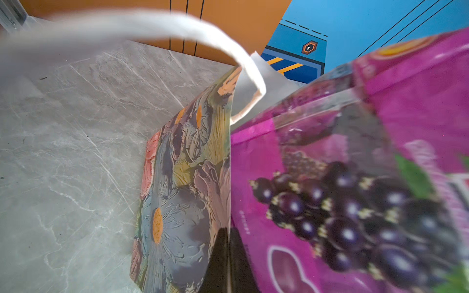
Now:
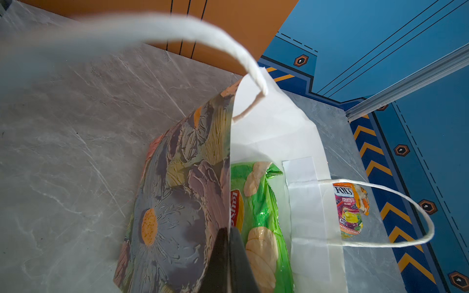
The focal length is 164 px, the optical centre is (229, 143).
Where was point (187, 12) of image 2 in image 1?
[186, 12]
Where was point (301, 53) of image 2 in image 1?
[309, 40]
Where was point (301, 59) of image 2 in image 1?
[309, 46]
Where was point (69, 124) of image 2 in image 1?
[80, 128]
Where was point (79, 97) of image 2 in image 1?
[89, 101]
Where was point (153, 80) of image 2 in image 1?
[157, 81]
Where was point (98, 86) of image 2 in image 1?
[105, 90]
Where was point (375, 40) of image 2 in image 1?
[394, 17]
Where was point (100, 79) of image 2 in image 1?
[106, 84]
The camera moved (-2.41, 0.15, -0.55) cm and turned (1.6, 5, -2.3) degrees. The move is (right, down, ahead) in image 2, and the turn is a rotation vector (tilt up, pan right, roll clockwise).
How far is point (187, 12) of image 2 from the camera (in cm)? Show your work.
Same point in image 1: (186, 12)
Lens distortion: small, but non-square pixels can throw off triangulation
Estimated depth ≈ 40.6 cm
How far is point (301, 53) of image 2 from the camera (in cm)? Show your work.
Same point in image 1: (309, 40)
Lens distortion: small, but non-square pixels can throw off triangulation
Estimated depth ≈ 52.4 cm
